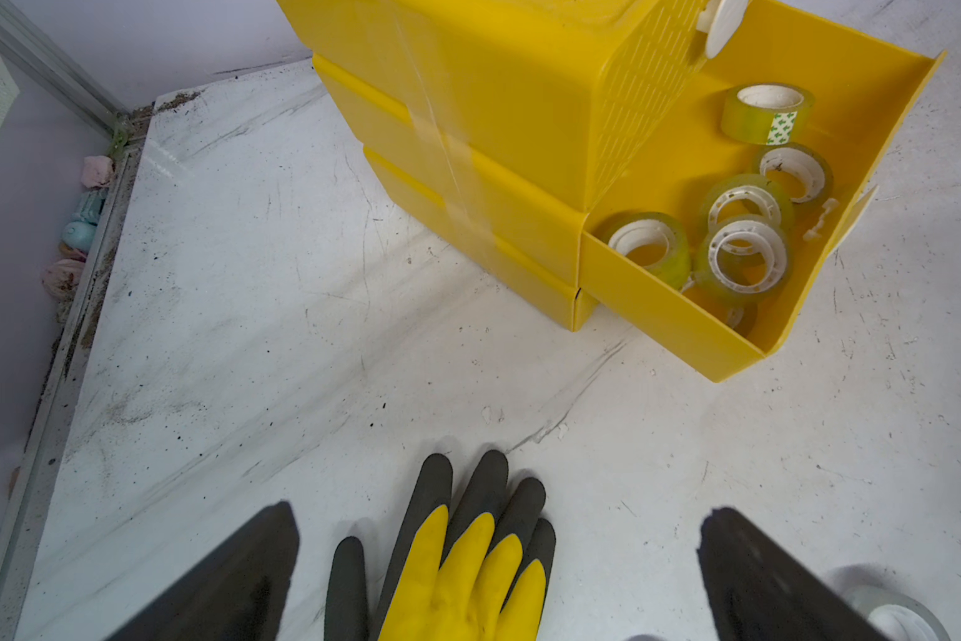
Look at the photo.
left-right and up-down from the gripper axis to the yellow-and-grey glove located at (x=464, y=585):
left 2.2 cm; down 16.7 cm
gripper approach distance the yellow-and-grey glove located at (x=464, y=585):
8.6 cm
